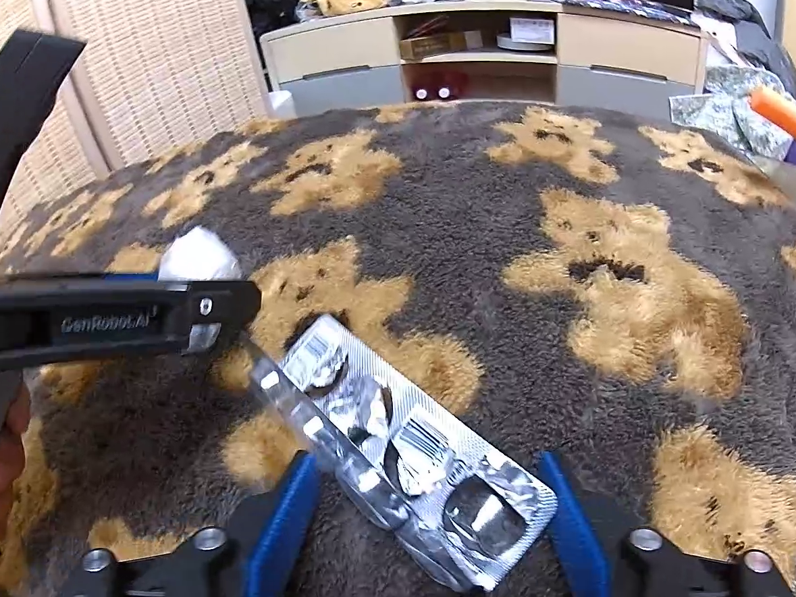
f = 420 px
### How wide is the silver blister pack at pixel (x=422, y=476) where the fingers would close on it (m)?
0.038 m

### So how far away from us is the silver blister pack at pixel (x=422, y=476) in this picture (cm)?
11.3 cm

